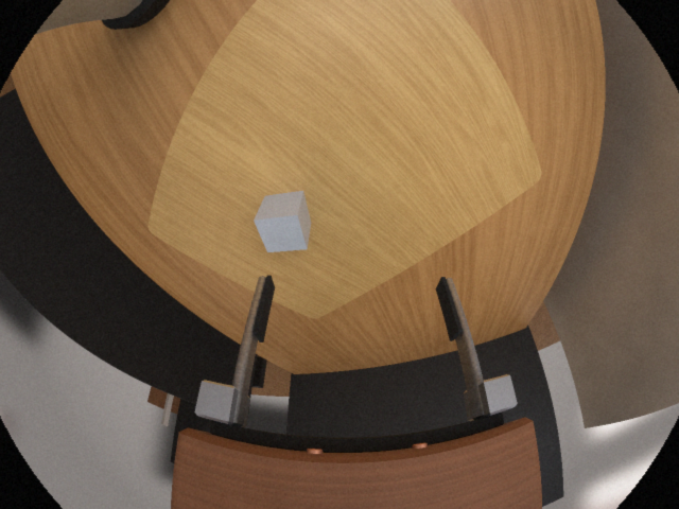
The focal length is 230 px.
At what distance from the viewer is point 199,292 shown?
0.35 m

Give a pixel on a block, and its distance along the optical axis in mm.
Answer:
[283,222], 192 mm

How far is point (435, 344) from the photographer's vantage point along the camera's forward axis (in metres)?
0.50

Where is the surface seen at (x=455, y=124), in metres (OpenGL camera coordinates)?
(0.099, 0.111, -0.161)

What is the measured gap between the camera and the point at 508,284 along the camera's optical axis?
33.2 cm

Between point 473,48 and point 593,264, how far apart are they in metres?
0.49

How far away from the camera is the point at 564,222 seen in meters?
0.23

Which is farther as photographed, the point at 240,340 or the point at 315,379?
the point at 315,379

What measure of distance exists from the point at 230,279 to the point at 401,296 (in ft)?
0.84

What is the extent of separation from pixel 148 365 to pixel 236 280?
40.1cm

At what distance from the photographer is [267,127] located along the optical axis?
16.8 cm

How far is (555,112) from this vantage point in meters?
0.13

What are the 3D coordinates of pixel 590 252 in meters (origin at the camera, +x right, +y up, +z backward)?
(0.524, 0.003, -0.285)

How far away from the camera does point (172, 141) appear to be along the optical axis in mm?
166

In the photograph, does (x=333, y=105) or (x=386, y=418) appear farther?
(x=386, y=418)

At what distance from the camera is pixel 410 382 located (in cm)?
54.3

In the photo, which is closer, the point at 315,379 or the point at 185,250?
the point at 185,250

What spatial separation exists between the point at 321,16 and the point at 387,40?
0.167 feet
